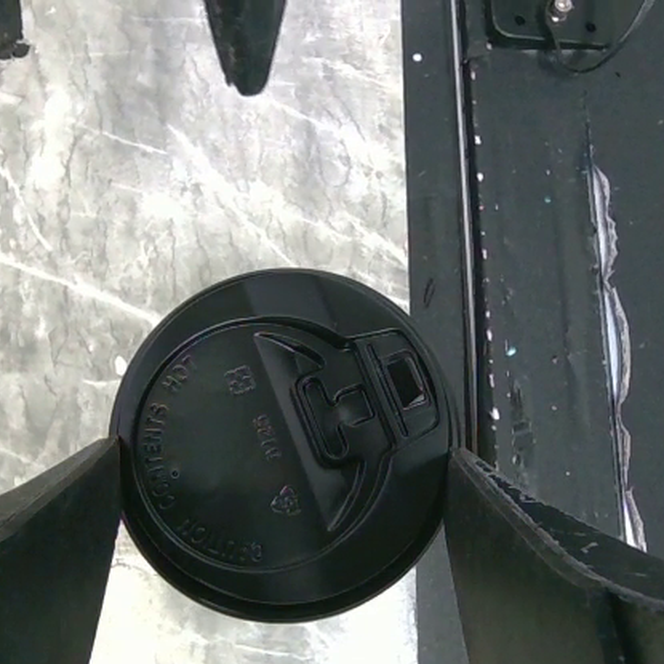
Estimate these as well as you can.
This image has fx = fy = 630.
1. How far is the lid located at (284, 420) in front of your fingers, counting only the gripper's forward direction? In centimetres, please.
0.7 centimetres from the fingertips.
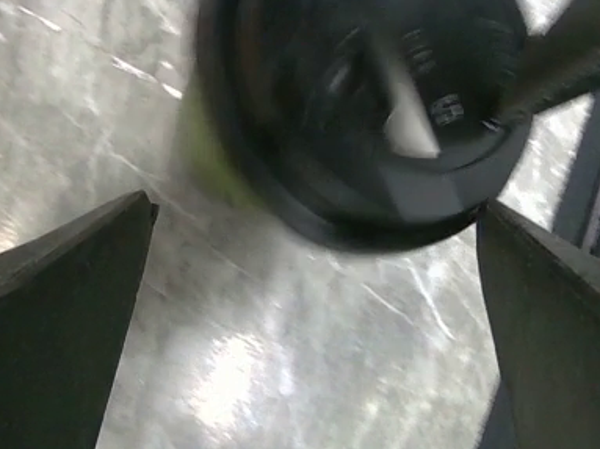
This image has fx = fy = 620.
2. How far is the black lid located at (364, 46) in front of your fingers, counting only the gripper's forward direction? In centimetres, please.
2.1 centimetres from the fingertips.
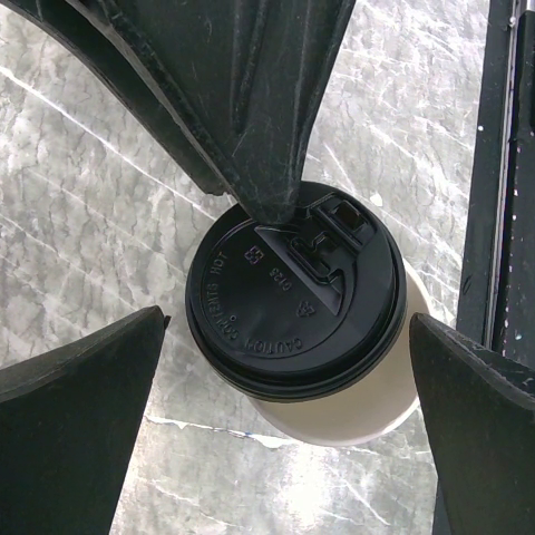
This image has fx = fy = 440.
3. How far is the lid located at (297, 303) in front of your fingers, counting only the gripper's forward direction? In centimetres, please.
1.1 centimetres from the fingertips.
